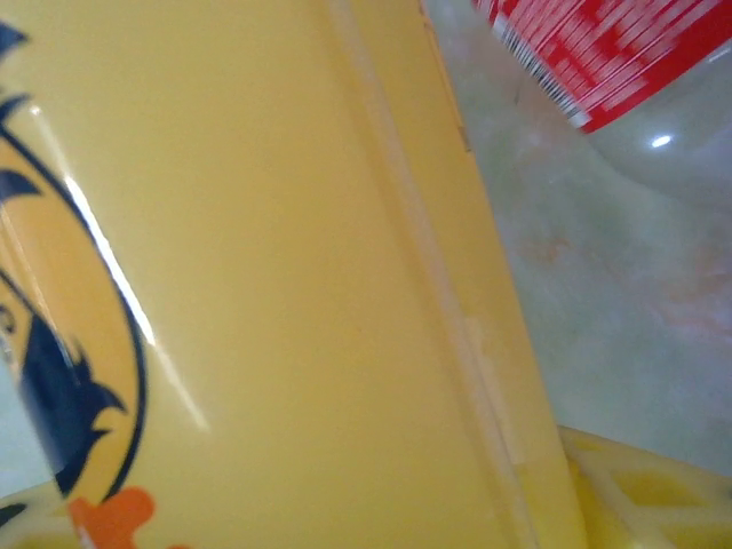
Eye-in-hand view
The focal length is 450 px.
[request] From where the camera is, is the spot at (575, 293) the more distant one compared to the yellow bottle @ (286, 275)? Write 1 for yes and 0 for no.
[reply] 1
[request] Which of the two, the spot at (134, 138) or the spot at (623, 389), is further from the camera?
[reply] spot at (623, 389)
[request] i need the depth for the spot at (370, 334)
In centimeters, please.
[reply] 5.0
